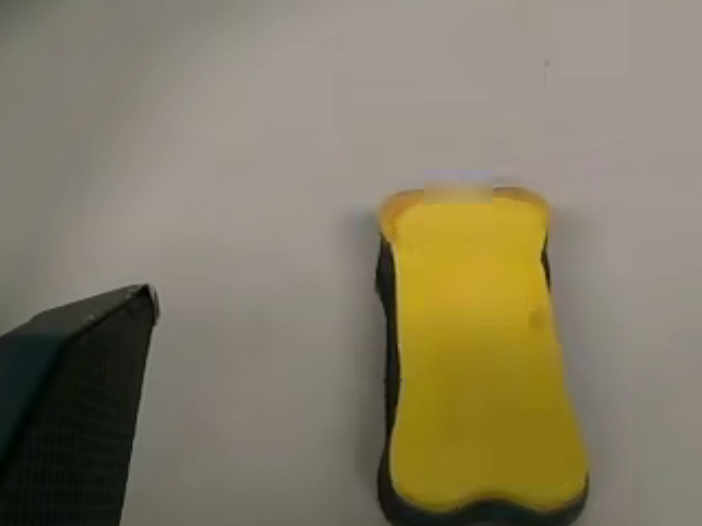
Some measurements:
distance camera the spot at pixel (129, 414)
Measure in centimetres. 9.5 cm
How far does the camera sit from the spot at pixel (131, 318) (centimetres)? 9.5 cm
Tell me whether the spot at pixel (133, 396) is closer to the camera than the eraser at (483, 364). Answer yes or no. yes
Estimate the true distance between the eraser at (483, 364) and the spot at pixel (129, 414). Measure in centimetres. 8.5 cm
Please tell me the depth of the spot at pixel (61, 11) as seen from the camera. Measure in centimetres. 20.6 cm
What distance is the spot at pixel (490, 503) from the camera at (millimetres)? 155 mm
